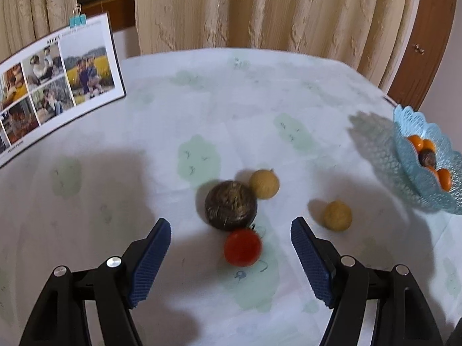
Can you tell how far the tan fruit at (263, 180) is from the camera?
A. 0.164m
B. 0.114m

A.

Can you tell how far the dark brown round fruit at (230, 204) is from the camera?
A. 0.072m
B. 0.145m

B.

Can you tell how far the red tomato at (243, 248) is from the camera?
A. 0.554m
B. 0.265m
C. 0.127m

C.

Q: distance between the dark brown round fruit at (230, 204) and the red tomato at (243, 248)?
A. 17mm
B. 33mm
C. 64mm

B.

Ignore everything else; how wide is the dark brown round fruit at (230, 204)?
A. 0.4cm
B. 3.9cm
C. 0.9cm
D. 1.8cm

B.

